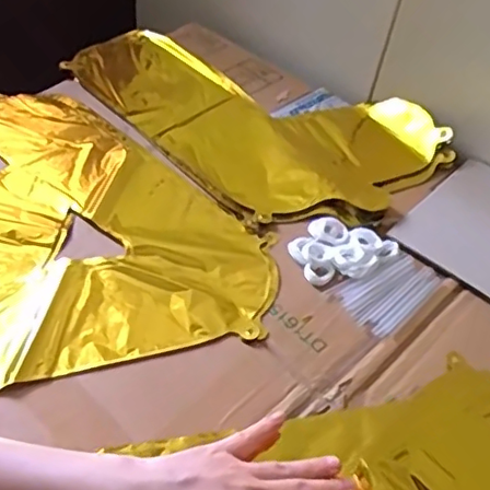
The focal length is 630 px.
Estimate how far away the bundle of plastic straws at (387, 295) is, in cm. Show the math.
Opposite edges: (355, 319), (420, 262)
Real size ~ 7.3 cm
Size in pixels = sqrt((420 - 355)**2 + (319 - 262)**2) = 86 px
Depth = focal length * real size / size in pixels = 630 * 7.3 / 86 = 53.5 cm
